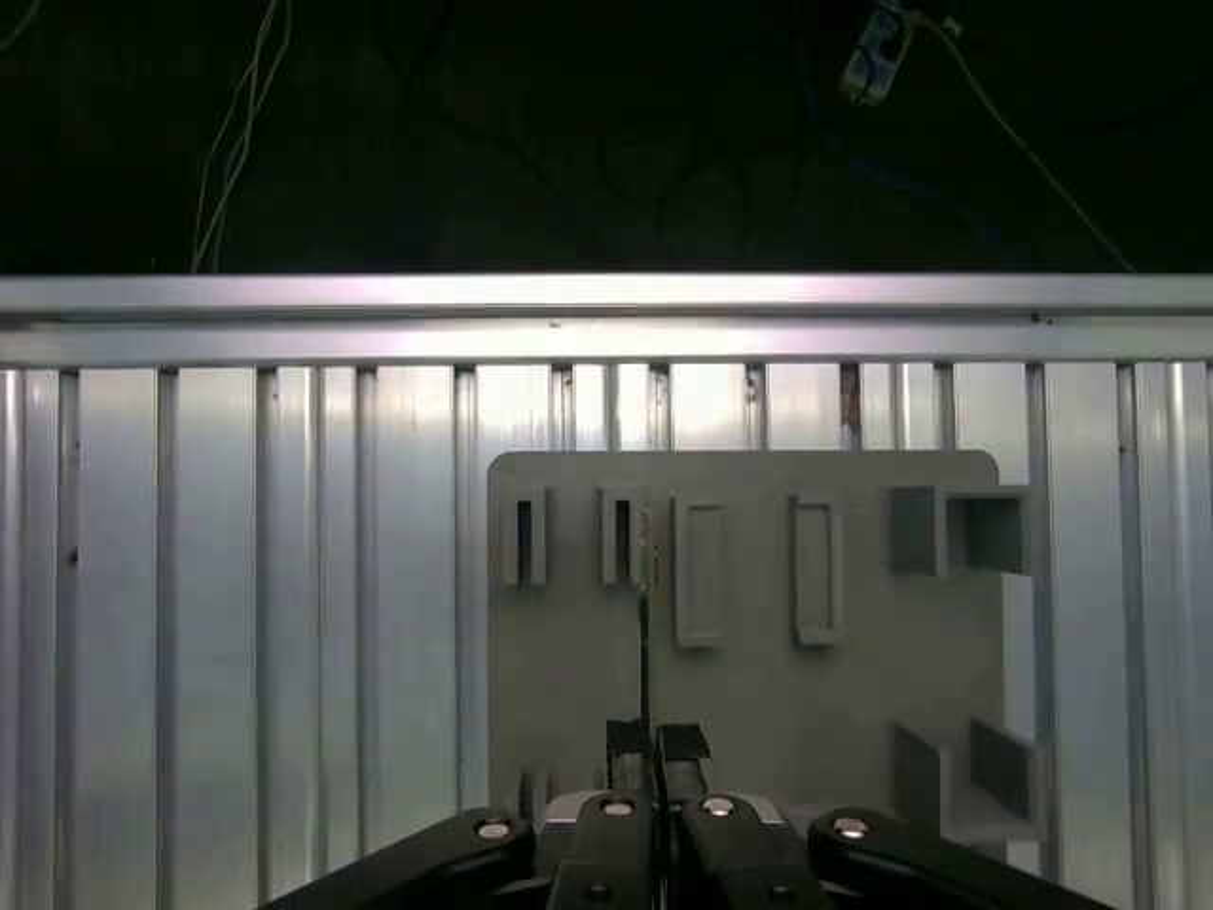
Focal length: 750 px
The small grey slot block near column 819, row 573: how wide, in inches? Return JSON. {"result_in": 0.8}
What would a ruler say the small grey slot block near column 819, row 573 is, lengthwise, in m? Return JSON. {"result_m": 0.057}
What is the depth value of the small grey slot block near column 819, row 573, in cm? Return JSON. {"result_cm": 29.1}
